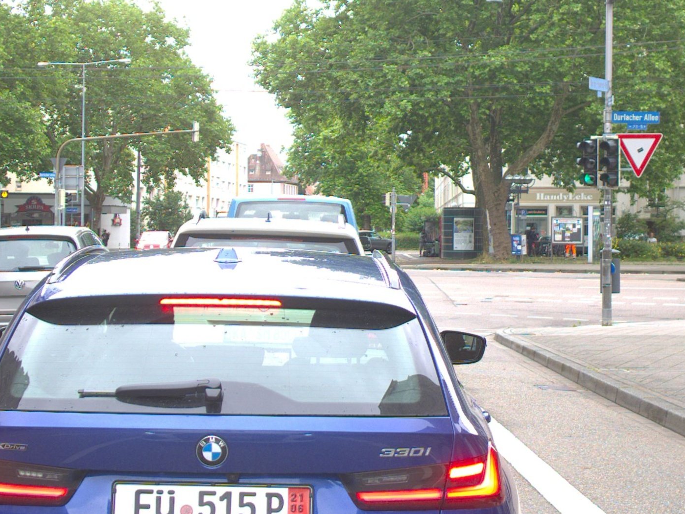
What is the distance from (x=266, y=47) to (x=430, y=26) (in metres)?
7.86

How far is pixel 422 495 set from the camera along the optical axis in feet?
14.5

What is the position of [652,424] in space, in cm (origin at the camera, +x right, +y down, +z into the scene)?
(259, 139, 1405)

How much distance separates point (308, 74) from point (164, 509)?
222 feet

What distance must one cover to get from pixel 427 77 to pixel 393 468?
65056 mm

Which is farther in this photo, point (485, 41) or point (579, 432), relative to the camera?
point (485, 41)

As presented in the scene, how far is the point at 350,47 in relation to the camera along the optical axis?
7127 cm

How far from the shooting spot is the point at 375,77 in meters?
69.5

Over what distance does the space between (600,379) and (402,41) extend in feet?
173

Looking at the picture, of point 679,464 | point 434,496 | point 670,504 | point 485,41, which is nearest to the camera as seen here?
point 434,496

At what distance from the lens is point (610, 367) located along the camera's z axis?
18.1m

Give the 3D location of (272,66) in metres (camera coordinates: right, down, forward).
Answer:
(-3.07, -8.34, 73.89)

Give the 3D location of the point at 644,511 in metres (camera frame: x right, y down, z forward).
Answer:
(1.70, 1.42, 9.44)

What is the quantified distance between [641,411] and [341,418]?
11053 millimetres

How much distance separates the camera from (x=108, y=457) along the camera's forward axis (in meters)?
4.32

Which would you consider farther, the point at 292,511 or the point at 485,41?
the point at 485,41

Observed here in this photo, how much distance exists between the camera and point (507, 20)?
3007 inches

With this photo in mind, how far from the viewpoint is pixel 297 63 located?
2881 inches

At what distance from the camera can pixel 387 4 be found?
70.2m

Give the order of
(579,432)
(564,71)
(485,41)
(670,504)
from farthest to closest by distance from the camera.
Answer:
1. (485,41)
2. (564,71)
3. (579,432)
4. (670,504)

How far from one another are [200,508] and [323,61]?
6825cm

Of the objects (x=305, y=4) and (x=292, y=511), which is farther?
(x=305, y=4)

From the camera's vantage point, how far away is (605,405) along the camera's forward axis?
15.5 metres
